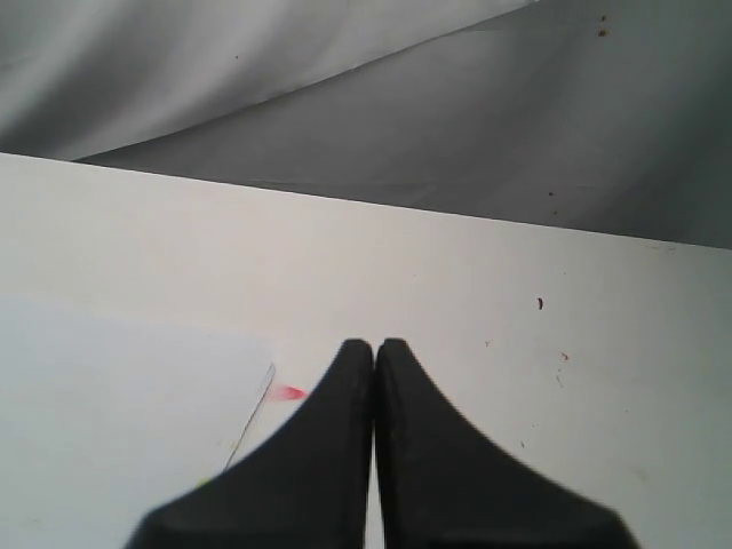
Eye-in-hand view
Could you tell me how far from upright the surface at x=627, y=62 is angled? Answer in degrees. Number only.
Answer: 2
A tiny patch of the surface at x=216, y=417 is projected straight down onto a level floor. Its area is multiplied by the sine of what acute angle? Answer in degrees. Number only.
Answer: 90
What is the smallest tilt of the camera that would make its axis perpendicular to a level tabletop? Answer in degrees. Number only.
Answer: 51
